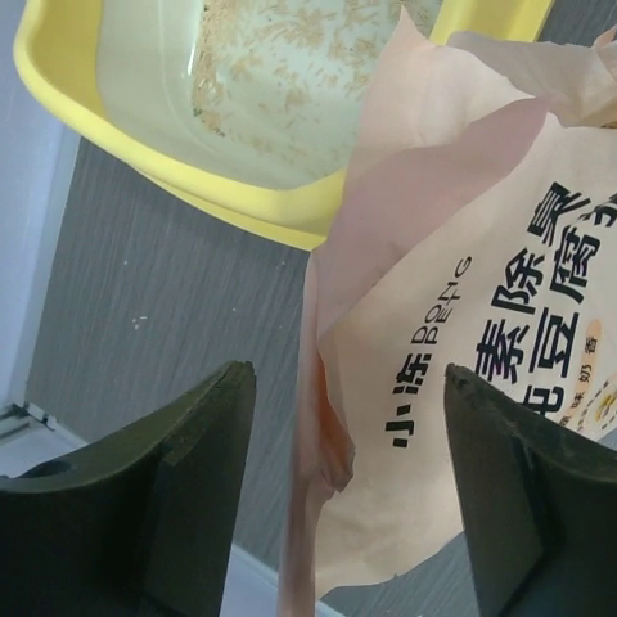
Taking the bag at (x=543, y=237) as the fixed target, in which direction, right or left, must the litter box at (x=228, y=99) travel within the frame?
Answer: Right.
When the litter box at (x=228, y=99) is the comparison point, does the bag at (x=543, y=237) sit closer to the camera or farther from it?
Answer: Closer.
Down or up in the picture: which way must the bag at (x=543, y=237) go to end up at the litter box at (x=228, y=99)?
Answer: Up.
